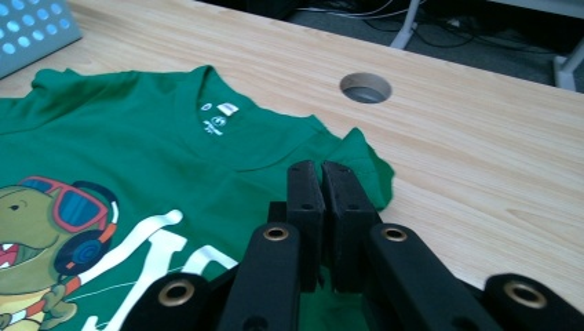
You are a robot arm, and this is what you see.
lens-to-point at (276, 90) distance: 11 inches.
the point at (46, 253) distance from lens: 7 inches.
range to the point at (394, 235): 3 inches.
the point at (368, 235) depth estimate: 3 inches.
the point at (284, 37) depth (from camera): 14 inches.
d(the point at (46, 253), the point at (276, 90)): 8 inches.
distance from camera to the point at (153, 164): 9 inches.
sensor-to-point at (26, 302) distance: 6 inches.
